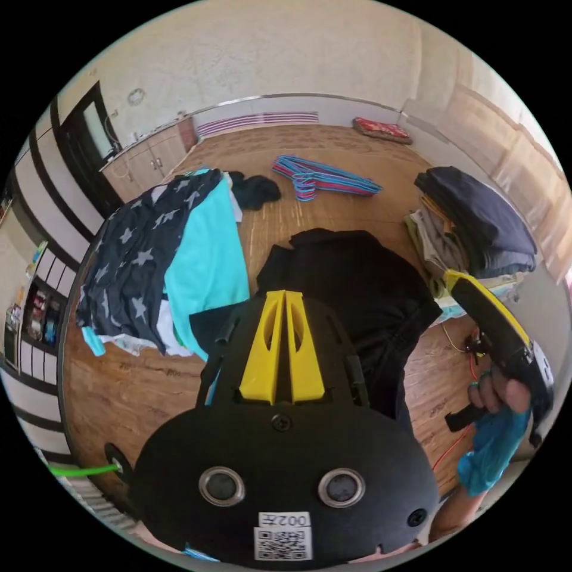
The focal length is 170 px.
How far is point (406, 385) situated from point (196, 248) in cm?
136.8

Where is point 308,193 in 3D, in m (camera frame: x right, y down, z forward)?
(0.085, -0.406, 0.637)

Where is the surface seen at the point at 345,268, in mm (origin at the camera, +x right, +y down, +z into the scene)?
(161, -63, 456)

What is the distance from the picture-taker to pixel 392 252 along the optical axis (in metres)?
0.466

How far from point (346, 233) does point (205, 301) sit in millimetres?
449

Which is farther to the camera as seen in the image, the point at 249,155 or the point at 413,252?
the point at 249,155

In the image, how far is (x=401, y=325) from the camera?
1.292 feet

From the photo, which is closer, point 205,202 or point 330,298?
point 330,298

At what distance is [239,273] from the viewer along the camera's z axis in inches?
19.27

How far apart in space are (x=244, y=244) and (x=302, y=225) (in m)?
0.224

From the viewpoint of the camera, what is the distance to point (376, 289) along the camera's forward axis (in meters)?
0.425

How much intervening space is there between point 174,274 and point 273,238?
0.337 metres

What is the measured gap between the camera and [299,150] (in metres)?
1.001

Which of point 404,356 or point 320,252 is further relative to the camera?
point 320,252

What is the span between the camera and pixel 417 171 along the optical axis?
92.0 cm

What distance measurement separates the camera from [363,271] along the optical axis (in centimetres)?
44.8

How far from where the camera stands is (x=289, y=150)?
1.006 meters

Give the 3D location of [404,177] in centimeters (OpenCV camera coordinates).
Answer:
(81.0, -78.2, 84.1)

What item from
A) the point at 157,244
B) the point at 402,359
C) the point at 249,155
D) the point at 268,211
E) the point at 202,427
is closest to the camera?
the point at 202,427

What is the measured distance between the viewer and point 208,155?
3.696 ft

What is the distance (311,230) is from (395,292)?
0.310 metres

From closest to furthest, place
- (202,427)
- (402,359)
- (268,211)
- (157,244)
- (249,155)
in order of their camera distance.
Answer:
(202,427) → (402,359) → (157,244) → (268,211) → (249,155)

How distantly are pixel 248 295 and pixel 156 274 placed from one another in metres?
0.282
